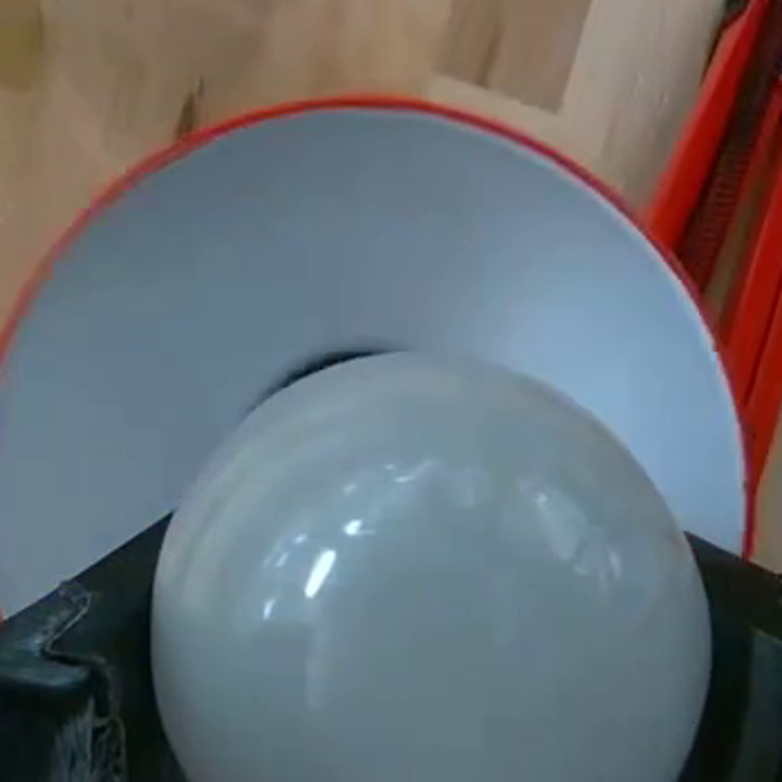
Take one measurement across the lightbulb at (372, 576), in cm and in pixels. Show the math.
Real size ≈ 5.4 cm
Opposite edges: (157, 576), (697, 576)
Size in pixels = 697 − 157 = 540 px
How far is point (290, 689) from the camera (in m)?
0.07
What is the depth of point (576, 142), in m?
0.23
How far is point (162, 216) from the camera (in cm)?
11.5
